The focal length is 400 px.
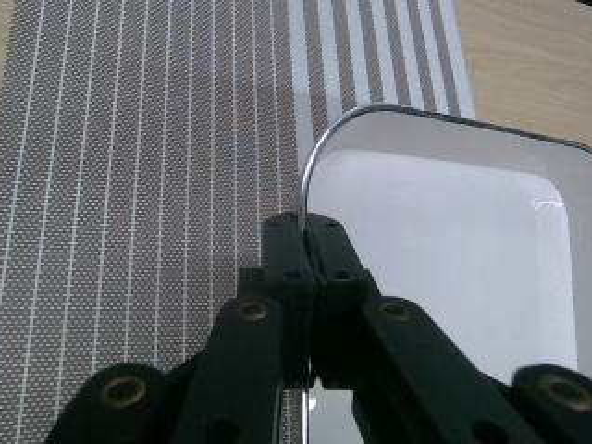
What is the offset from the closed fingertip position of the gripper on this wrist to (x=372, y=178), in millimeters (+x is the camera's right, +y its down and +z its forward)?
(34, -27, 66)

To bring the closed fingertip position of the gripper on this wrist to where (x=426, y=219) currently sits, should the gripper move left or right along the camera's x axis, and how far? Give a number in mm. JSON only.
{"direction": "right", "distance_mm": 60}

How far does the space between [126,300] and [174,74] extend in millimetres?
123

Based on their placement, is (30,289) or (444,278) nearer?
(30,289)

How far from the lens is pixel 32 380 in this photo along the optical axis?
15.3 centimetres

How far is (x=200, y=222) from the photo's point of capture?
0.20 metres

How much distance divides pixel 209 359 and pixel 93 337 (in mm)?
134

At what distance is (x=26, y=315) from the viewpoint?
15.8cm

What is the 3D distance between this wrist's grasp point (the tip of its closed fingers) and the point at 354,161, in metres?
0.07

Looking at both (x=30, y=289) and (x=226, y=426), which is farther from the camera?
(x=30, y=289)

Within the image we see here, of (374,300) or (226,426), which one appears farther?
(374,300)

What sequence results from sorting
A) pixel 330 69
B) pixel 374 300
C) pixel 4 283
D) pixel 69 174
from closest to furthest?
pixel 374 300, pixel 4 283, pixel 69 174, pixel 330 69

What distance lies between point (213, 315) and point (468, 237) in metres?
0.13

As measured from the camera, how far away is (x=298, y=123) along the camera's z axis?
24.0 centimetres

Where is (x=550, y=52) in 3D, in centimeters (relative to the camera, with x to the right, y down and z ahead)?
(22.7, -15.2, 37.9)

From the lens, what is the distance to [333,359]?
8.4 centimetres

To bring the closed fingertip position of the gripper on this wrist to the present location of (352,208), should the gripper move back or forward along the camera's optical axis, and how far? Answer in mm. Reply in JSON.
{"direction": "forward", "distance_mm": 61}

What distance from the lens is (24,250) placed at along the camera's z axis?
0.536 feet

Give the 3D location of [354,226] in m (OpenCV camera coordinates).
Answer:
(0.024, 0.002, 0.174)

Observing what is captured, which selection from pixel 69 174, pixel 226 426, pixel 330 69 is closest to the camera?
pixel 226 426

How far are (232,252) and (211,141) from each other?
0.06 metres

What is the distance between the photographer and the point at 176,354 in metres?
0.18

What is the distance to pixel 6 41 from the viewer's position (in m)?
0.18

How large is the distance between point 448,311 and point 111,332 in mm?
151

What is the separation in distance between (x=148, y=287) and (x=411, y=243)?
122 mm

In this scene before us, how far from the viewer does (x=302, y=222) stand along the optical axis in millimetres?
109

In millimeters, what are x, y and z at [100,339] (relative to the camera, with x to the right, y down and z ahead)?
(-85, 51, 168)
